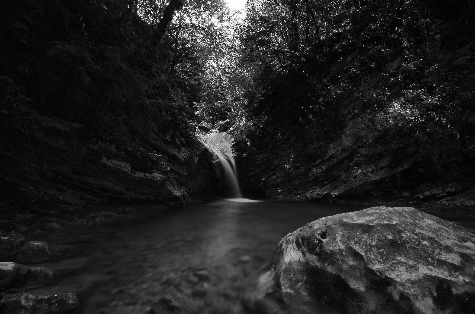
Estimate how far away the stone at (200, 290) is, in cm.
262.7
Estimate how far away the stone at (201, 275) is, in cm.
299.6
